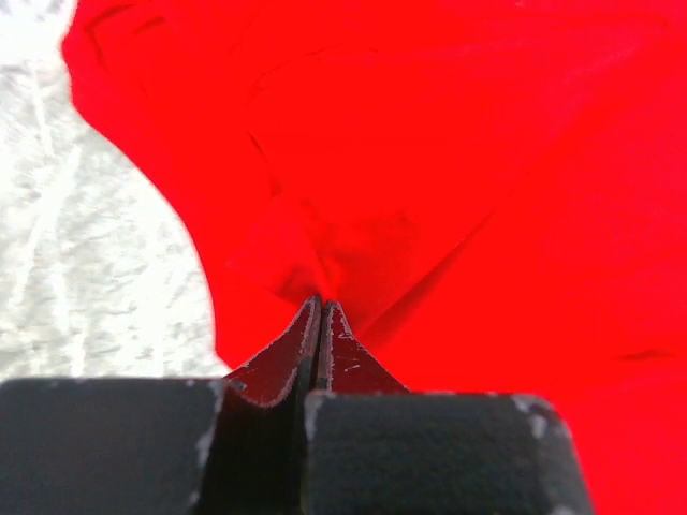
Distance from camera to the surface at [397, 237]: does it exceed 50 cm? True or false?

false

